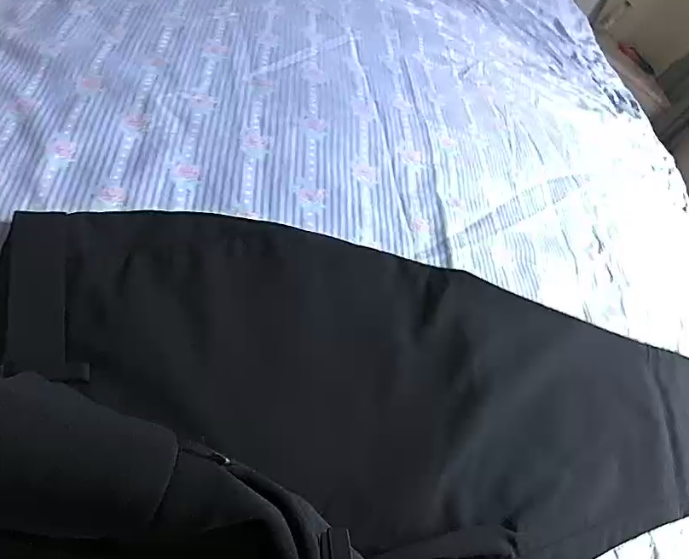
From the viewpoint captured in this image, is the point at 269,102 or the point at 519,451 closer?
the point at 519,451

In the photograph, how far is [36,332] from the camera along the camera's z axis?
27.1 cm

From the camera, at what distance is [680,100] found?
1.78 meters

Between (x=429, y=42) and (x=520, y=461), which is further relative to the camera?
(x=429, y=42)

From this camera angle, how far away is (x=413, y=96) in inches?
23.07

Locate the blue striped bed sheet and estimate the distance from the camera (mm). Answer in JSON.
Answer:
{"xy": [182, 47], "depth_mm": 474}

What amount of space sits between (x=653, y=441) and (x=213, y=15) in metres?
0.66

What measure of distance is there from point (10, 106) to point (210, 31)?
228mm

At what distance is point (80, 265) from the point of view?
303 mm

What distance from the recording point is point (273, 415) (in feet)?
1.00

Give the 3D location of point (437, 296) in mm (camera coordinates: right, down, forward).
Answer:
(74, 12, 411)

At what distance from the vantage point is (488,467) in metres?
0.35

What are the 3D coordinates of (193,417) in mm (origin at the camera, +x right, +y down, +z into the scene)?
(-87, 78, 283)

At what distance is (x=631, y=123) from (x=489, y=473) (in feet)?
3.32

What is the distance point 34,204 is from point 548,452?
436 mm

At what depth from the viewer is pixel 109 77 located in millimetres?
413

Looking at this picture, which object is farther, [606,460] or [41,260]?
[606,460]

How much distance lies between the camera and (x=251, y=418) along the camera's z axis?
0.30 m
